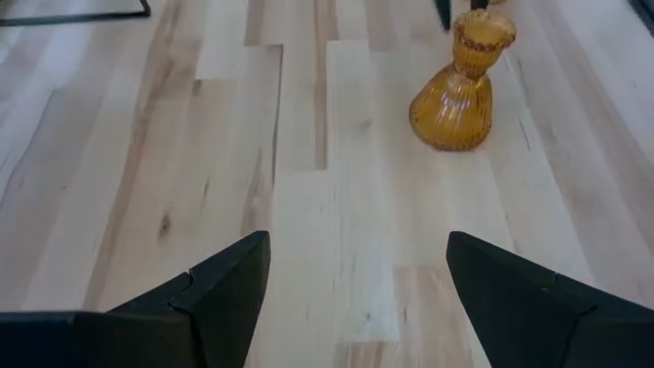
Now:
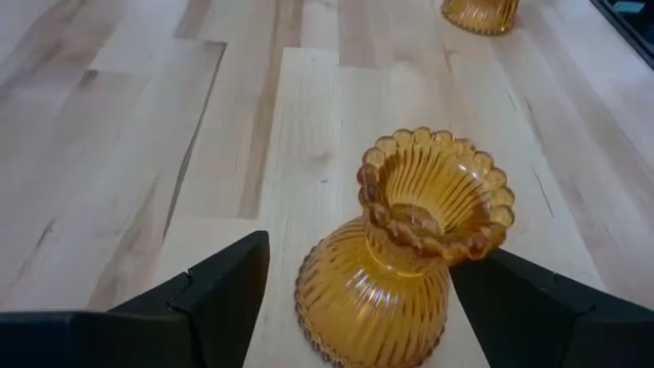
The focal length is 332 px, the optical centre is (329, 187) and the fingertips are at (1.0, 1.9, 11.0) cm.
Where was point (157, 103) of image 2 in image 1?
[247, 99]
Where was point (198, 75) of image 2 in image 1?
[268, 73]
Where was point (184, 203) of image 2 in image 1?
[280, 163]
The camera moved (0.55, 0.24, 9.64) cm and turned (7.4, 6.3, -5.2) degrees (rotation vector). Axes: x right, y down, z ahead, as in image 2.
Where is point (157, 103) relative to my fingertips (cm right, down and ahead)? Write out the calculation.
Match in image 1: (247, 99)
Lens distortion: small
With the camera's turn undone = (247, 99) rotated by (-7.4, -6.3, 5.2) degrees = (216, 133)
Disparity in x = 216 − 157 = 59 px
Pixels from centre = 216 − 329 = -113 px
Depth = (focal length × move right − pixels from centre × move ahead) ÷ disparity = (332 × 0.55 − (-113) × 9.64) ÷ 59 = (182.6 − (-1089.32)) ÷ 59 = 1271.92 ÷ 59 = 21.6 cm
Right of the camera = (x − centre x) × depth ÷ focal length = (157 − 329) × 21.6 ÷ 332 = -11.2 cm
Down from the camera = (y − centre y) × depth ÷ focal length = (103 − 187) × 21.6 ÷ 332 = -5.5 cm
From the fingertips = (right, down, depth) − fingertips = (-11.2, -5.5, 21.6) − (1.0, 1.9, 11.0) = (-12.2, -7.4, 10.6) cm
Would the fingertips close on that exact spot? no
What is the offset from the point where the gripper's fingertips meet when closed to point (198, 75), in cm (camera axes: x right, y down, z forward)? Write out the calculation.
Match in image 1: (268, 73)
Lens distortion: small
With the camera's turn undone = (268, 73) rotated by (-7.4, -6.3, 5.2) degrees = (241, 110)
Disparity in x = 241 − 198 = 43 px
Pixels from centre = 241 − 329 = -88 px
Depth = (focal length × move right − pixels from centre × move ahead) ÷ disparity = (332 × 0.55 − (-88) × 9.64) ÷ 43 = (182.6 − (-848.32)) ÷ 43 = 1030.92 ÷ 43 = 24.0 cm
Right of the camera ≈ -9.6 cm
Down from the camera ≈ -8.2 cm
From the fingertips = (right, down, depth) − fingertips = (-9.6, -8.2, 24.0) − (1.0, 1.9, 11.0) = (-10.6, -10.1, 13.0) cm
Would the fingertips close on that exact spot? no
